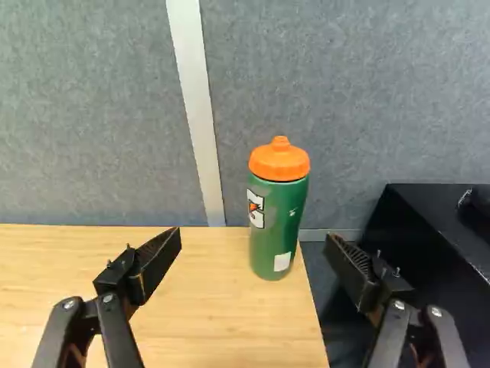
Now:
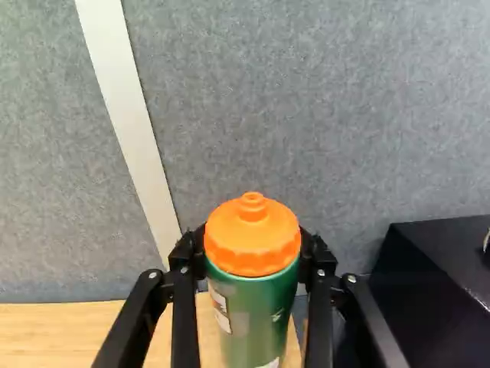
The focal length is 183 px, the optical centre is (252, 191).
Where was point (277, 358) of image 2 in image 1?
[289, 252]
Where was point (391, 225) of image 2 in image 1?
[388, 184]
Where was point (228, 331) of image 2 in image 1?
[260, 226]
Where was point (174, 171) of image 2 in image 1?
[221, 128]
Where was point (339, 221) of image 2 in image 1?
[345, 180]
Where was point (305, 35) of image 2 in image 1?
[333, 22]
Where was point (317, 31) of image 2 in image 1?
[343, 20]
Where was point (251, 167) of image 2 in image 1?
[279, 128]
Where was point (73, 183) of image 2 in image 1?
[146, 133]
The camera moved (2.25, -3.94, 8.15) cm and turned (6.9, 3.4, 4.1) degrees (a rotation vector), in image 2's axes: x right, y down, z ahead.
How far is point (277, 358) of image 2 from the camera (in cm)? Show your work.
Same point in image 1: (289, 252)
Lens distortion: small
Corrected for the turn = (289, 252) rotated by (-6.9, -3.4, -4.1) degrees = (285, 274)
Disparity in y = 274 - 358 = -84 px
Pixels from centre = 274 - 191 = 83 px
Depth = (focal length * move down - pixels from centre * move ahead) / disparity = (183 * (-3.94) - 83 * 8.15) / (-84) = (-721.02 - 676.45) / (-84) = -1397.47 / (-84) = 16.6 cm
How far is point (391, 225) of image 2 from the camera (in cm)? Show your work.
Same point in image 1: (388, 184)
Lens distortion: small
Corrected for the turn = (388, 184) rotated by (-6.9, -3.4, -4.1) degrees = (372, 197)
Disparity in y = 197 - 225 = -28 px
Pixels from centre = 197 - 191 = 6 px
Depth = (focal length * move down - pixels from centre * move ahead) / disparity = (183 * (-3.94) - 6 * 8.15) / (-28) = (-721.02 - 48.9) / (-28) = -769.92 / (-28) = 27.5 cm
